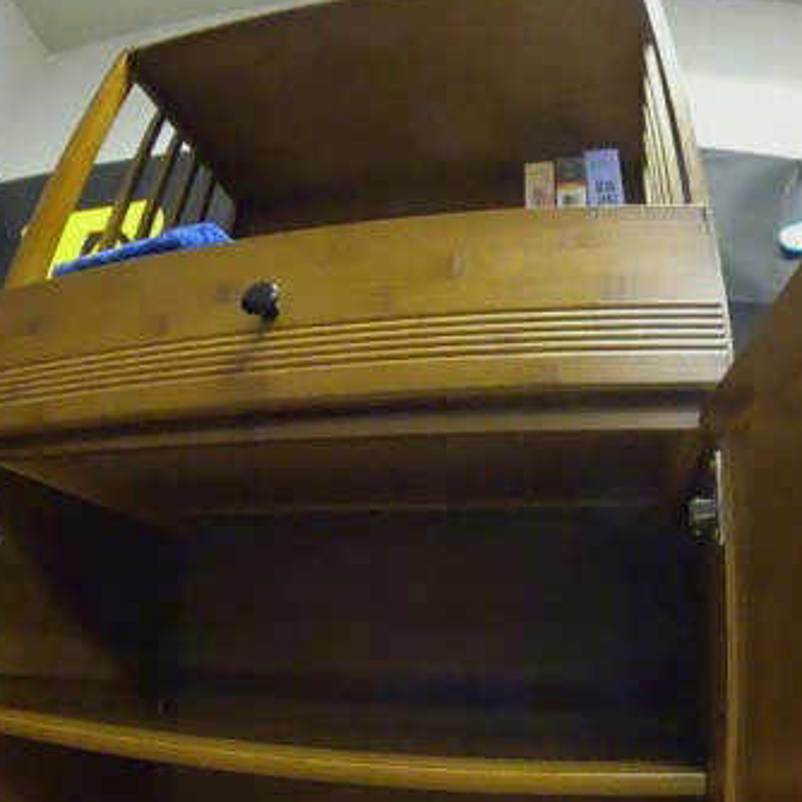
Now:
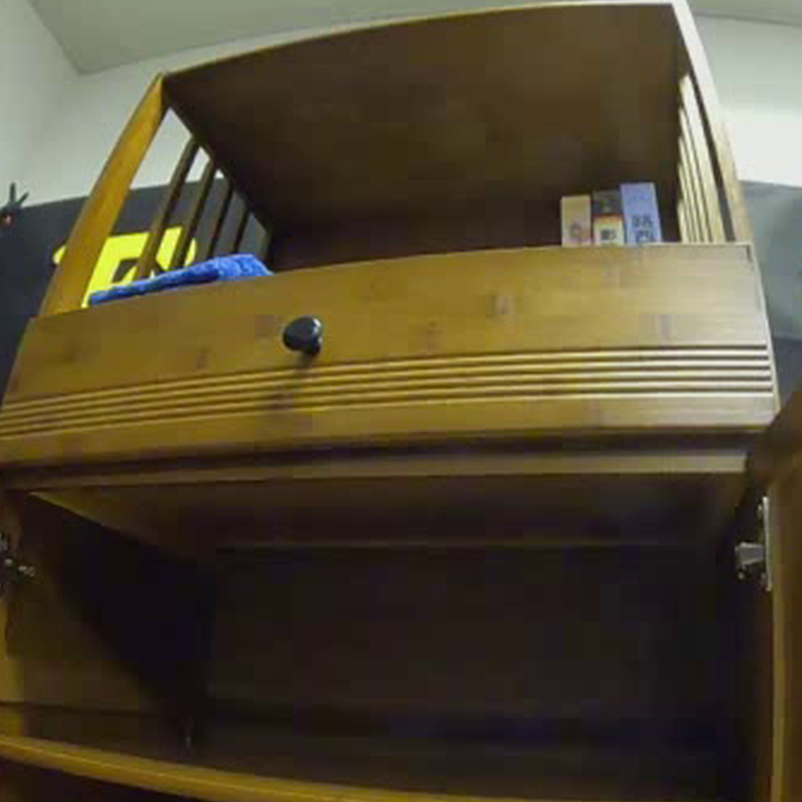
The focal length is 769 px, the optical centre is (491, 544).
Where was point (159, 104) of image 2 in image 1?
[124, 79]
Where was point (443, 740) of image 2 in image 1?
[409, 705]
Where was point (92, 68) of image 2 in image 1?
[60, 46]
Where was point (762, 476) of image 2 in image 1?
[714, 432]
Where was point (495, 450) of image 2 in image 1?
[451, 410]
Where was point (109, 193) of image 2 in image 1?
[73, 168]
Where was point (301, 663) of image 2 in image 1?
[268, 630]
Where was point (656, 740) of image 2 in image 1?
[622, 703]
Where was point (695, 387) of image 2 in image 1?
[649, 345]
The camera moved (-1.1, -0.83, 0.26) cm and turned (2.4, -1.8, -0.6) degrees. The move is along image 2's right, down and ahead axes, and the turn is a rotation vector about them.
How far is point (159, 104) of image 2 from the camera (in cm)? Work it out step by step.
In image 1: (124, 79)
Lens distortion: too large to triangulate
Depth ~ 70.4 cm
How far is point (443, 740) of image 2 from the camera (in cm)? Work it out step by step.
In image 1: (409, 705)
Lens distortion: too large to triangulate
Depth ~ 68.5 cm
